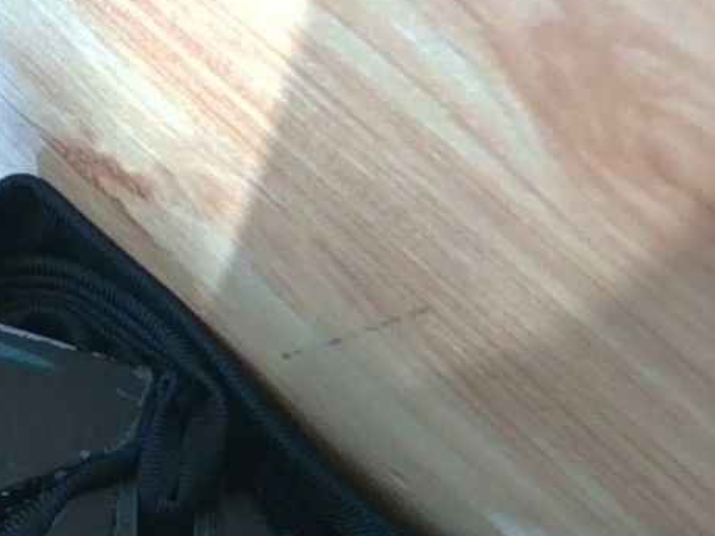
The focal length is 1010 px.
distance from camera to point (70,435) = 11.9 cm.
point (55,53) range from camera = 11.1 cm.
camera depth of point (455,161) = 7.9 cm.
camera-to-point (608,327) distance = 7.9 cm.
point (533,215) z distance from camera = 7.7 cm.
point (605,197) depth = 7.1 cm.
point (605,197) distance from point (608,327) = 1.2 cm.
